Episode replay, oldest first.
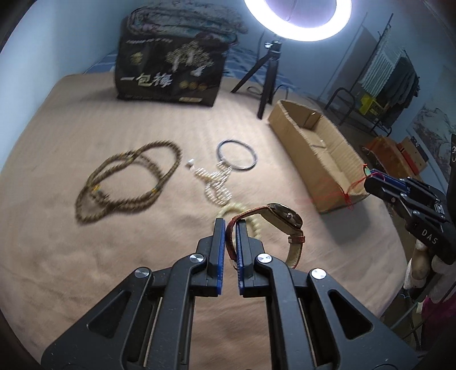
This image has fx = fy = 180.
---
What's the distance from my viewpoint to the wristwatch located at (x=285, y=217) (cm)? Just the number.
11.7

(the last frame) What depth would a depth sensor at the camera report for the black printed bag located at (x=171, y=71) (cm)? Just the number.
29.6

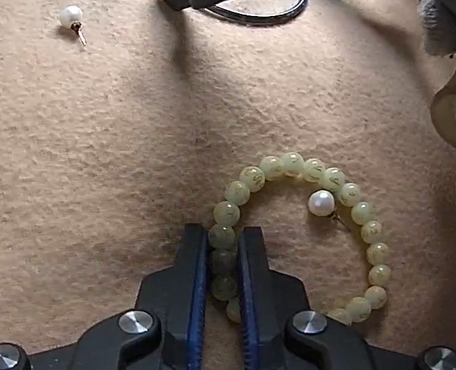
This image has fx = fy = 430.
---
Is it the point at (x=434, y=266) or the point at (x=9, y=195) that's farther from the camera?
point at (x=434, y=266)

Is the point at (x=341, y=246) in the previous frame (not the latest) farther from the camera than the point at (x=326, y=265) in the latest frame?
Yes

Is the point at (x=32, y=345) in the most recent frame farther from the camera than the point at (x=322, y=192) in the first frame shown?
No

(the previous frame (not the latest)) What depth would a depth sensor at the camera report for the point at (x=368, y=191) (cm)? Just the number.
13.9

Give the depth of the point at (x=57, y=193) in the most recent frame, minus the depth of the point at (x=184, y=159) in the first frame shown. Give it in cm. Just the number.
-13.9

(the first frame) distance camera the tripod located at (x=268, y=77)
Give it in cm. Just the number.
36.1

